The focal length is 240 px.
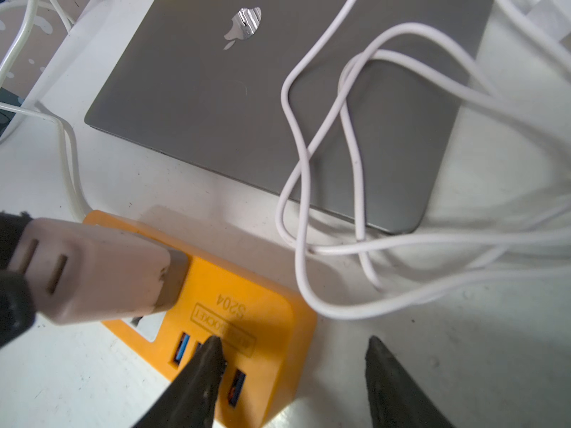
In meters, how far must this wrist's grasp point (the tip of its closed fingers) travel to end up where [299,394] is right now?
0.03

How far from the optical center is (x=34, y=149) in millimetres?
277

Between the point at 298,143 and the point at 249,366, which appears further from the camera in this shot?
the point at 298,143

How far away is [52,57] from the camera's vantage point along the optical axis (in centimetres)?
33.4

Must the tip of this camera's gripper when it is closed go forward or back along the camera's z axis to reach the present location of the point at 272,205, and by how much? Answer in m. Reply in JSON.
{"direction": "forward", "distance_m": 0.044}

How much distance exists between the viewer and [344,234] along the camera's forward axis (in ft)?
0.40

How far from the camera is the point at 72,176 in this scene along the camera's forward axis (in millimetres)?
230

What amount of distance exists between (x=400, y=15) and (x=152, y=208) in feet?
0.64

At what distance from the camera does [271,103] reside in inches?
5.82

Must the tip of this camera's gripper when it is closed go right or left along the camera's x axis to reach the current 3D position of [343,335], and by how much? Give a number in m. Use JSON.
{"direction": "right", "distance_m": 0.024}

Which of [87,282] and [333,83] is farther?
[333,83]

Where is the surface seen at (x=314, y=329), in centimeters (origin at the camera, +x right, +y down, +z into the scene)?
(1.4, 5.0, 11.2)

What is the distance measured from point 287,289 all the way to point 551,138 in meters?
0.13

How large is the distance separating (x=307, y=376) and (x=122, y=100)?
9.80 inches

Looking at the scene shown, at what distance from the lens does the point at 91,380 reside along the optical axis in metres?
0.15

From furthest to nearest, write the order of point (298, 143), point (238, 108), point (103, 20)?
point (103, 20)
point (238, 108)
point (298, 143)

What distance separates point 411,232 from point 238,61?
0.506 feet

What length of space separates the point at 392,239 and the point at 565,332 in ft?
0.21

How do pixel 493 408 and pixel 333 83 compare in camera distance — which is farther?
pixel 333 83

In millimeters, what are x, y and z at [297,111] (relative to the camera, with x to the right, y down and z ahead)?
(7, -56, 139)

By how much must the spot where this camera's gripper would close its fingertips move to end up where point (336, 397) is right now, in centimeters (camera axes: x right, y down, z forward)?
(1.9, 2.3, 0.7)

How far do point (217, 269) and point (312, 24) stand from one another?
15.2cm

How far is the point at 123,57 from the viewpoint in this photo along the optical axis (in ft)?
0.78

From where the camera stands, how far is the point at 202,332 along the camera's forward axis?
102mm

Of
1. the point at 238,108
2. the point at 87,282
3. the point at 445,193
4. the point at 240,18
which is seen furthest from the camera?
the point at 240,18

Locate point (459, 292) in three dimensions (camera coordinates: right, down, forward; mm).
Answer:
(71, 30, 96)

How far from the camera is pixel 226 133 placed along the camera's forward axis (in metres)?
0.15
